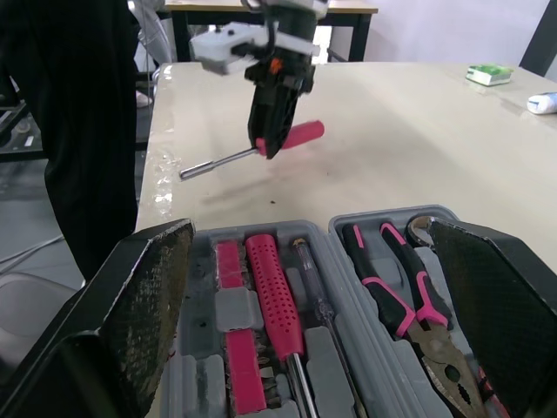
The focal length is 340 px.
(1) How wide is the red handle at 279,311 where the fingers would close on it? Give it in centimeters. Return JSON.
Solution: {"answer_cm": 2.1}
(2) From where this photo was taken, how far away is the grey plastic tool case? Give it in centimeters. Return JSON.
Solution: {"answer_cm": 18.4}
